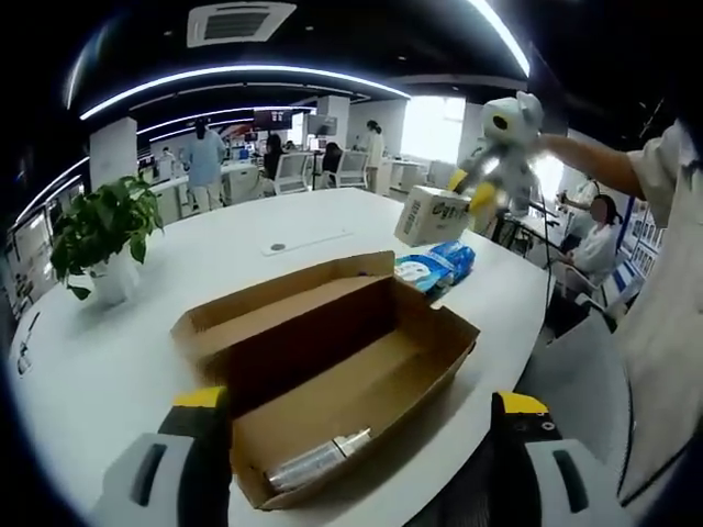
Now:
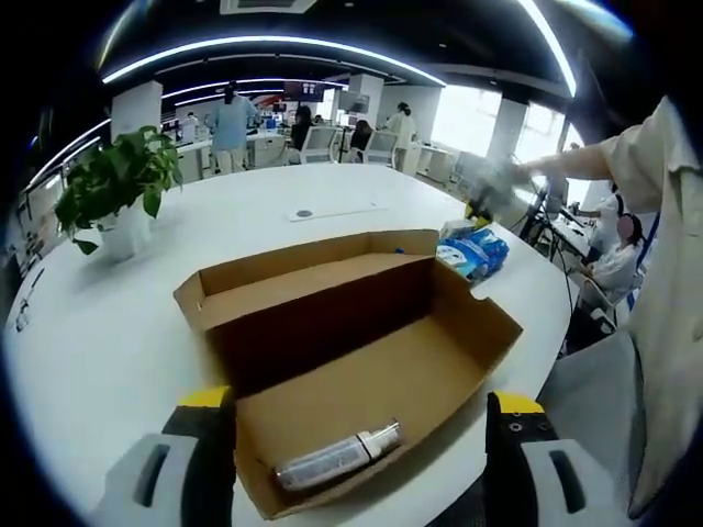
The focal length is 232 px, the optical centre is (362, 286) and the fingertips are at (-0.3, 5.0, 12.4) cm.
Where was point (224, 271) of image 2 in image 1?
[210, 309]
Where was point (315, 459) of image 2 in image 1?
[300, 464]
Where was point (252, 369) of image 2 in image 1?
[242, 392]
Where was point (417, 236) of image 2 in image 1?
[377, 258]
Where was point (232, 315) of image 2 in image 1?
[219, 347]
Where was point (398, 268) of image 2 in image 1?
[359, 290]
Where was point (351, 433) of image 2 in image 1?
[329, 438]
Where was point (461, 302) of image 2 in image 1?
[422, 313]
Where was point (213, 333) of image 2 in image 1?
[205, 364]
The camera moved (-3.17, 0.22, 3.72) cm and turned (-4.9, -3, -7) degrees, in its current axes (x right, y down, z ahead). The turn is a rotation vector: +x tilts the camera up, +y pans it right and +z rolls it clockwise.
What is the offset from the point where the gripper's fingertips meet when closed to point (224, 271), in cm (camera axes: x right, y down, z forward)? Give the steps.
Match in image 1: (210, 309)
Lens distortion: too large to triangulate
Depth by eye ≈ 28.7 cm
Right of the camera ≈ -19.6 cm
Down from the camera ≈ -2.1 cm
Offset = (right, down, depth) - fingertips = (-19.6, -2.1, 28.7) - (-0.3, 5.0, 12.4) = (-19.3, -7.1, 16.3) cm
Would closing now pinch that exact spot? no
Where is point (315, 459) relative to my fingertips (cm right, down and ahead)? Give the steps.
Match in image 1: (300, 464)
Lens distortion: too large to triangulate
Depth by eye ≈ 14.7 cm
Right of the camera ≈ -3.8 cm
Down from the camera ≈ 14.1 cm
Offset = (right, down, depth) - fingertips = (-3.8, 14.1, 14.7) - (-0.3, 5.0, 12.4) = (-3.5, 9.1, 2.3) cm
Would closing now pinch that exact spot? no
